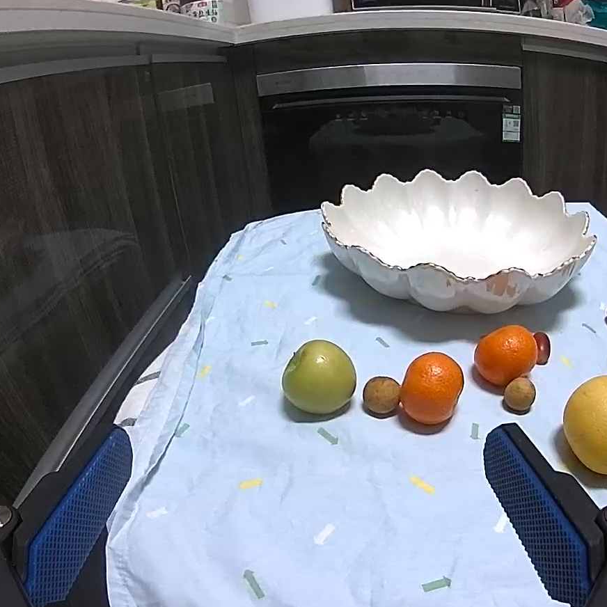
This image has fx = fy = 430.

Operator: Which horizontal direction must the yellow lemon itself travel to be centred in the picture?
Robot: left
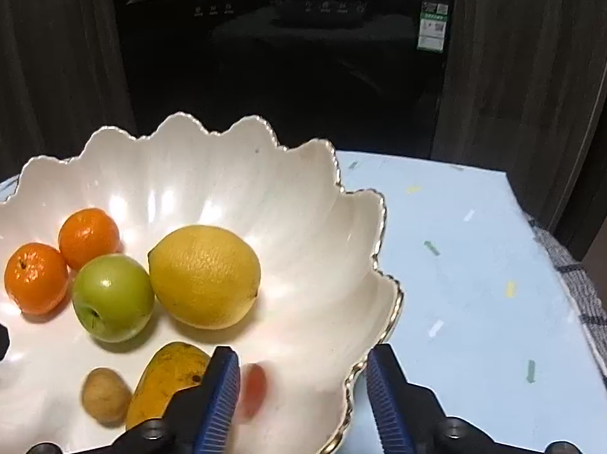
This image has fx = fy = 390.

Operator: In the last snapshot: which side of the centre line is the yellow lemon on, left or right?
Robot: left
